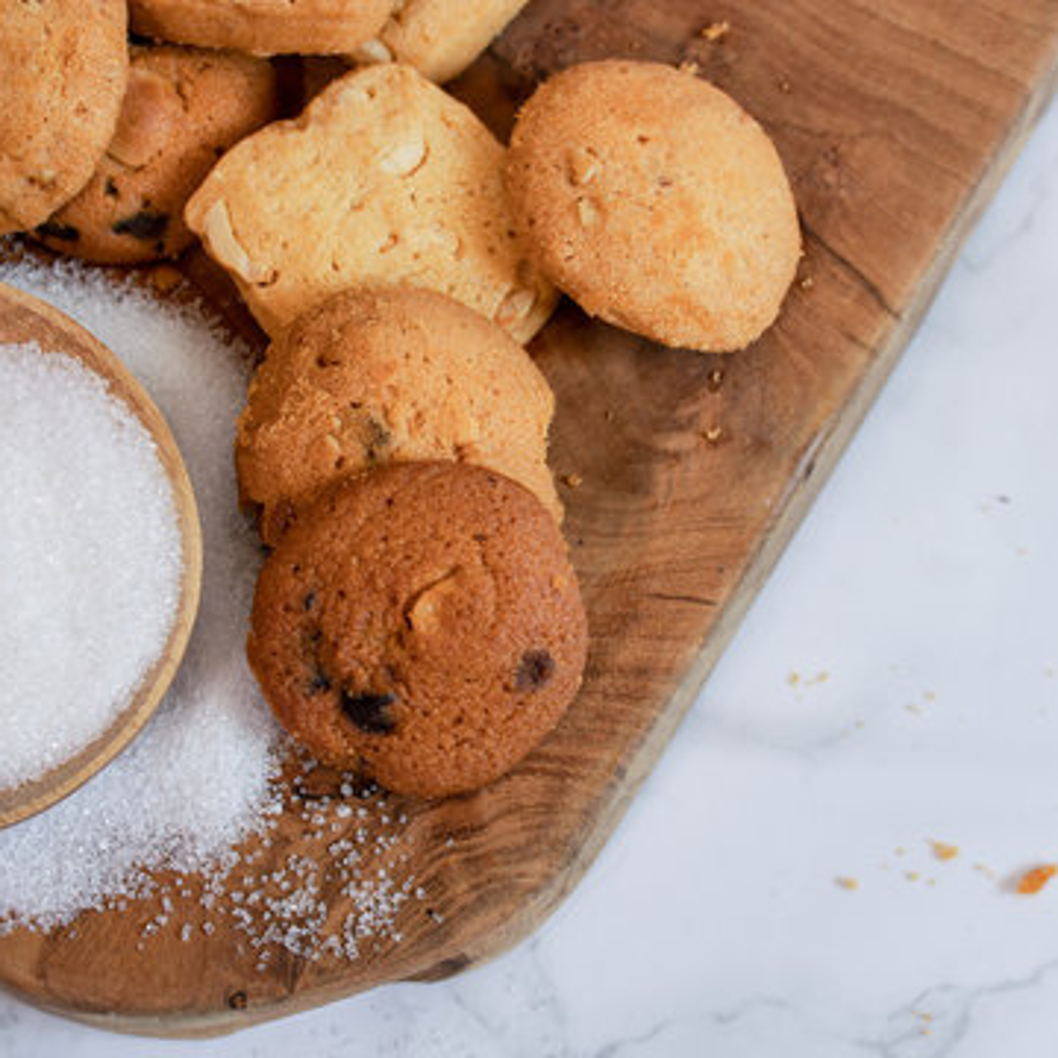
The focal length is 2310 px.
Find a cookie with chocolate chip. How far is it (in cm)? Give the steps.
Location: (421, 627)
Endpoints: (263, 686), (571, 571)
Apparent span = √((571 − 263)² + (686 − 571)²) = 329 px
Actual span ≈ 4.4 cm
Depth = focal length × actual span / apparent span = 2310 × 4.4 / 329 = 30.9 cm
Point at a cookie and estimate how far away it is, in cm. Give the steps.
Location: (368, 207)
Endpoints: (195, 192), (506, 218)
Apparent span = √((506 − 195)² + (218 − 192)²) = 312 px
Actual span ≈ 4.5 cm
Depth = focal length × actual span / apparent span = 2310 × 4.5 / 312 = 33.3 cm
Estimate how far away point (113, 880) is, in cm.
32.1
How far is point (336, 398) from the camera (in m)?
0.32
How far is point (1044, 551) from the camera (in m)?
0.37
